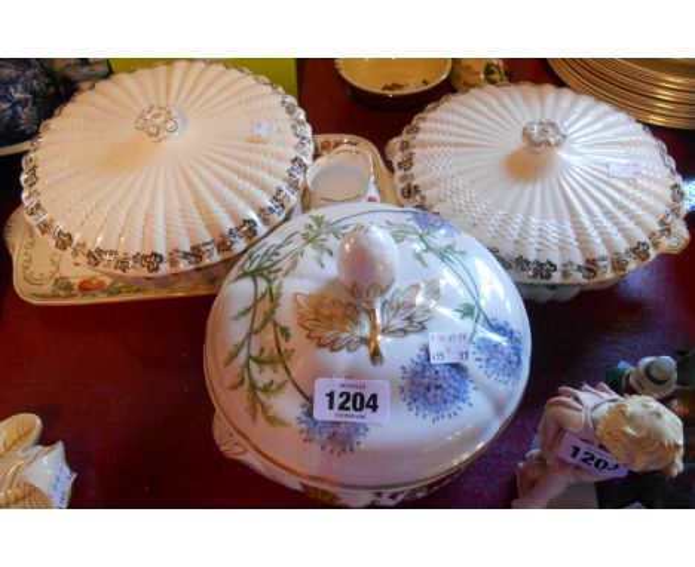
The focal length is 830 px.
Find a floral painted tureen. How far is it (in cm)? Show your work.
Location: (366, 355)
Endpoints: (211, 391), (526, 316)
Span in the image = sqrt((526 - 211)**2 + (391 - 316)**2) = 324 px
Physical span ~ 20.8 cm
Depth = focal length * physical span / span in the image = 830 * 20.8 / 324 = 53.3 cm
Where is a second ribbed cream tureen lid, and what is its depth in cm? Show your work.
Location: (545, 180)
Endpoints: (400, 138), (685, 227)
Span in the image = sqrt((685 - 400)**2 + (227 - 138)**2) = 299 px
Physical span ~ 24.6 cm
Depth = focal length * physical span / span in the image = 830 * 24.6 / 299 = 68.3 cm
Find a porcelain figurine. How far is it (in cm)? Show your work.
Location: (597, 443)
Endpoints: (517, 471), (677, 419)
Span in the image = sqrt((677 - 517)**2 + (471 - 419)**2) = 168 px
Physical span ~ 10.8 cm
Depth = focal length * physical span / span in the image = 830 * 10.8 / 168 = 53.4 cm
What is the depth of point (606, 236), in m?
0.66
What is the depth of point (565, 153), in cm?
69.2
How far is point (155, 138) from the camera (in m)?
0.68
